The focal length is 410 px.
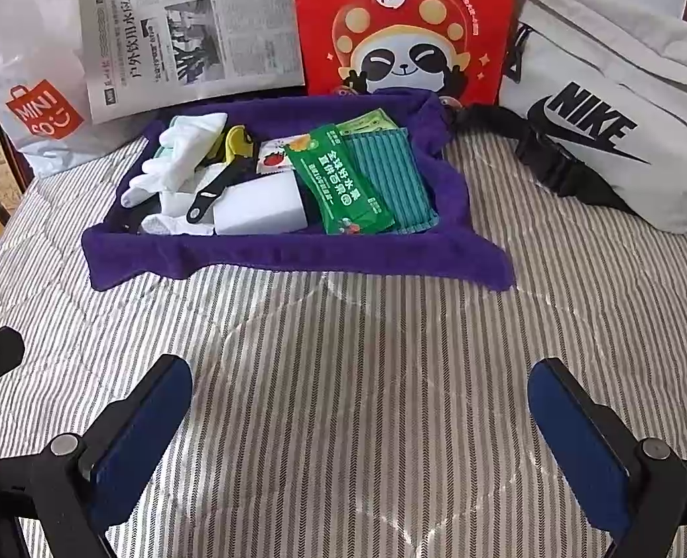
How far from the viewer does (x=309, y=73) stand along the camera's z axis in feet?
1.404

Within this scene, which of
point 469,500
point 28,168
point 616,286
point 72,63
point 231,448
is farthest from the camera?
point 28,168

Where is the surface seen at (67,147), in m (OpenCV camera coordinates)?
(-0.376, -0.167, 0.440)

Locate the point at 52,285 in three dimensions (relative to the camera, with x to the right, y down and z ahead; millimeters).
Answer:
(-321, 15, 368)

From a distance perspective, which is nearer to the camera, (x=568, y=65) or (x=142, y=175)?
(x=568, y=65)

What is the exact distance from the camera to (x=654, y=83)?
0.266 m

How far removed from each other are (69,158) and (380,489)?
0.557 metres

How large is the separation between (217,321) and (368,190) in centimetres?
17.0

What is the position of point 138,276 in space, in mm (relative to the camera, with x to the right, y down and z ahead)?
(-200, 1, 363)

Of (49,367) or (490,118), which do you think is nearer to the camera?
(49,367)

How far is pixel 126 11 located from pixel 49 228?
28.3cm

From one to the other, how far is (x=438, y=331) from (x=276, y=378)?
0.128 m

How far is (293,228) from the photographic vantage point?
1.192ft

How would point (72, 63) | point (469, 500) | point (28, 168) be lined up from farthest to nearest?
point (28, 168) > point (72, 63) > point (469, 500)

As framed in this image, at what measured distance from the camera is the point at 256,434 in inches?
10.84

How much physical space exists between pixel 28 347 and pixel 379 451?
35.9 centimetres

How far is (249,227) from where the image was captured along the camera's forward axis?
0.344 m

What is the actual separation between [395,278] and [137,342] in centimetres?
23.1

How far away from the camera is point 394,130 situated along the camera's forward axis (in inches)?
15.16

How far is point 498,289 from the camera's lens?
1.043 ft

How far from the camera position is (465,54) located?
37.7 centimetres

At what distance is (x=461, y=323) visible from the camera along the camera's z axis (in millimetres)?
307
